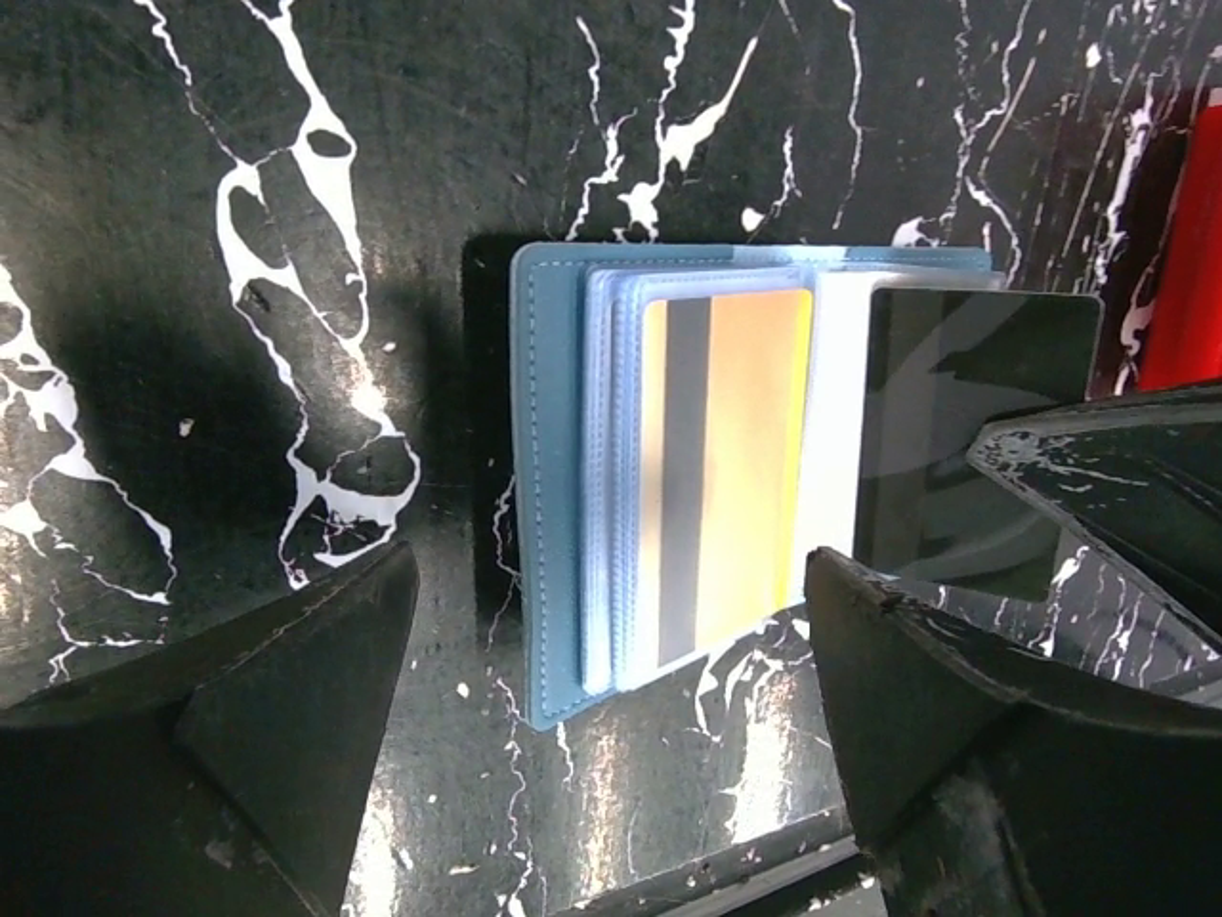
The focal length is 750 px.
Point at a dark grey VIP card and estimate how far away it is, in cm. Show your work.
Position in the image: (961, 358)
Opposite edges: (966, 587), (987, 293)
Size in the image = √((987 - 966)² + (587 - 293)²) = 295 px
Physical size ≈ 8.5 cm
Distance = focal length × physical size / size in the image = 750 × 8.5 / 295 = 21.6 cm
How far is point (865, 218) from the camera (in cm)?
19.8
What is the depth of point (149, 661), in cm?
8.6
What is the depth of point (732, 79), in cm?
16.7
